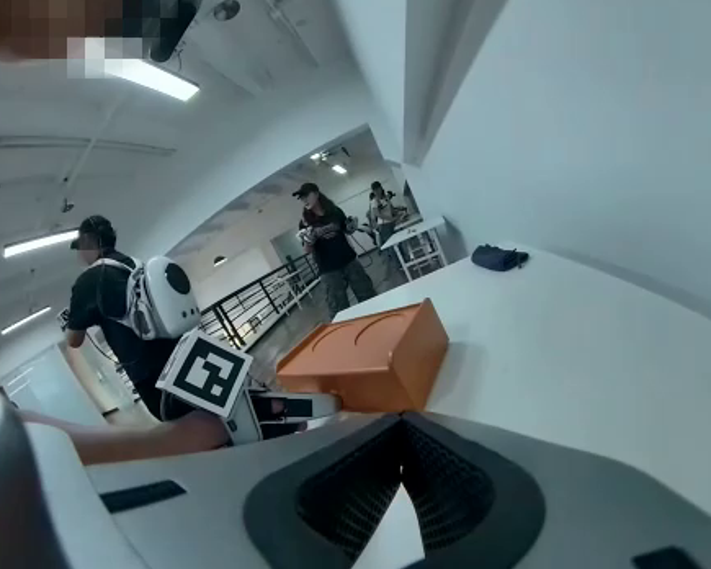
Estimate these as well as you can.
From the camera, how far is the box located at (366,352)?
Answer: 0.30 m
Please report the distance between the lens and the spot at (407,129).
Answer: 1.51 m
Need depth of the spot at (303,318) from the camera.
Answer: 4.38 m
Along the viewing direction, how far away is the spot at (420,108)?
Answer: 1.22 m
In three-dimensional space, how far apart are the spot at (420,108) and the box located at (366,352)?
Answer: 1.48 m
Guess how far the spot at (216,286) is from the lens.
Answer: 5.49 m
